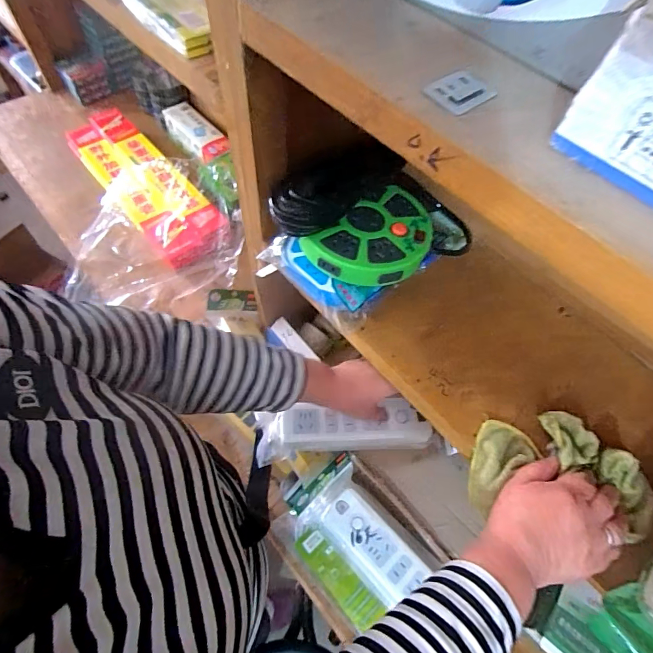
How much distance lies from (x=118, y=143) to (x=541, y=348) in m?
0.998

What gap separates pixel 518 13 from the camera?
0.271 meters

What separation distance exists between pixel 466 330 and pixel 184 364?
1.075 feet

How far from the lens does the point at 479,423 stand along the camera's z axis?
433 millimetres

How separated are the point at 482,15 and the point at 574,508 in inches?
15.53

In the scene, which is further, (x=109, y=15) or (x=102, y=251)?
(x=102, y=251)

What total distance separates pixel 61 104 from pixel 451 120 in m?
1.270

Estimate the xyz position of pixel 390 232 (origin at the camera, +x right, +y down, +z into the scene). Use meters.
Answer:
(0.076, -0.113, 0.484)

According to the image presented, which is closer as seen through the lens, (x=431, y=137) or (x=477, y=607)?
(x=431, y=137)

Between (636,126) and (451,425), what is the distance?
0.307 m

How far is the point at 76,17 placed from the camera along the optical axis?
3.392 feet

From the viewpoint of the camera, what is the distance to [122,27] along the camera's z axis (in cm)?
50.5

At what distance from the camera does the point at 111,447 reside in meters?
0.237

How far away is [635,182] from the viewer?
21.7 centimetres

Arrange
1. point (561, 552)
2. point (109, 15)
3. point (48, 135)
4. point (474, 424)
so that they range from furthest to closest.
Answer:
1. point (48, 135)
2. point (109, 15)
3. point (474, 424)
4. point (561, 552)

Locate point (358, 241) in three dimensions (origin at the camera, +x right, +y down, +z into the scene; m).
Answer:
(0.038, -0.100, 0.476)

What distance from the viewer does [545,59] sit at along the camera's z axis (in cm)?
27.5

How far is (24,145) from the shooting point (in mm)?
1018

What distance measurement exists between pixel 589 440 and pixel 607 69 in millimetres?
340

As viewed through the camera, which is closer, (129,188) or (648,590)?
(648,590)

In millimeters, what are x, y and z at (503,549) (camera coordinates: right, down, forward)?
(146, 184, 335)

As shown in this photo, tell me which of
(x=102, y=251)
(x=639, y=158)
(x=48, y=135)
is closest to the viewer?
(x=639, y=158)

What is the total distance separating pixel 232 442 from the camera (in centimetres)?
65.6
